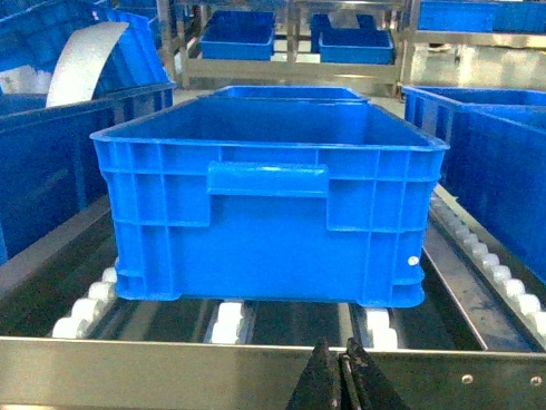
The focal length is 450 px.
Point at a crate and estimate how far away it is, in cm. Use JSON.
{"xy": [269, 205], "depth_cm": 40.6}
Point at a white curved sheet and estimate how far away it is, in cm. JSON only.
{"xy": [84, 59], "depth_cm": 71.1}
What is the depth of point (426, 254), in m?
0.534
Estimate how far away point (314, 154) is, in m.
0.383
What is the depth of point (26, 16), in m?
0.764
